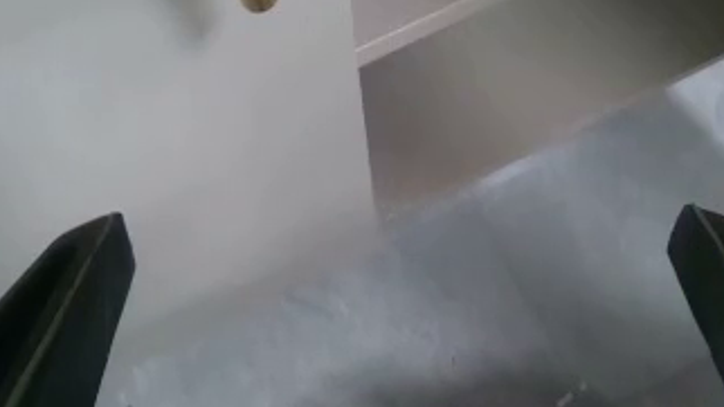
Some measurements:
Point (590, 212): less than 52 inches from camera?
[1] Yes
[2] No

1

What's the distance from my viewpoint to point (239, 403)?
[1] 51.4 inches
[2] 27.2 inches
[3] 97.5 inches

2

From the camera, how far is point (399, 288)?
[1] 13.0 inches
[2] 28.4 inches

2

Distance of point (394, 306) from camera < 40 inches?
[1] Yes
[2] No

1

